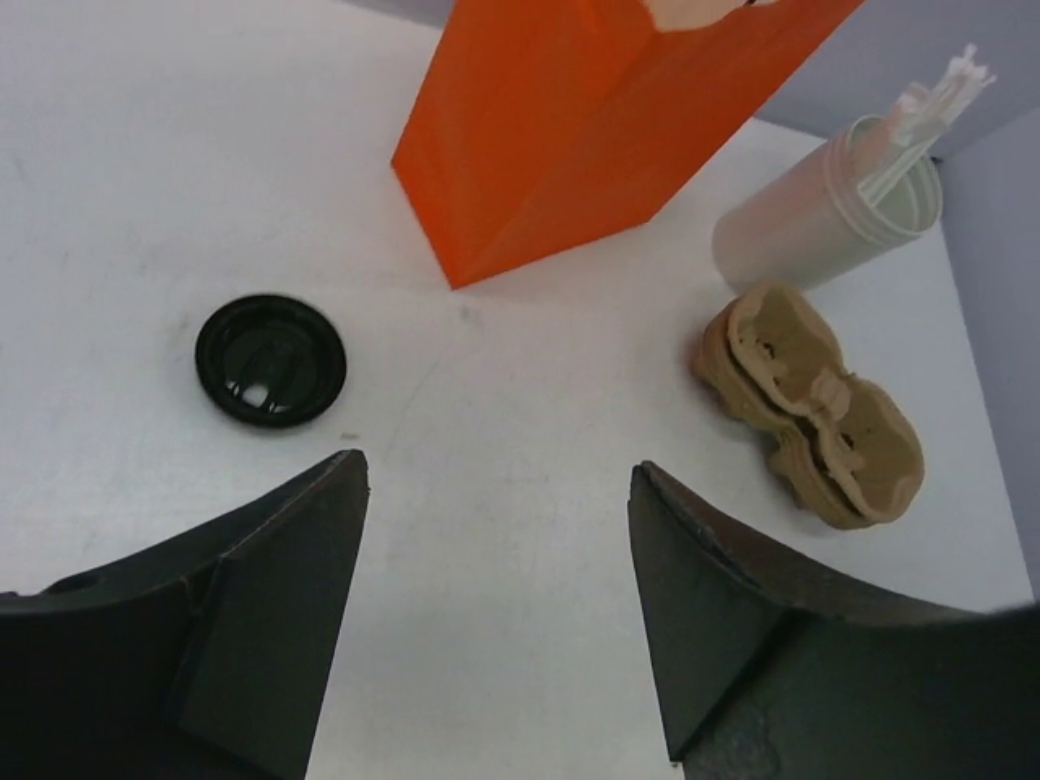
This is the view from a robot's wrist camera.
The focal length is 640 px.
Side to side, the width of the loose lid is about 9 cm.
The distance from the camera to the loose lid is 41 cm.
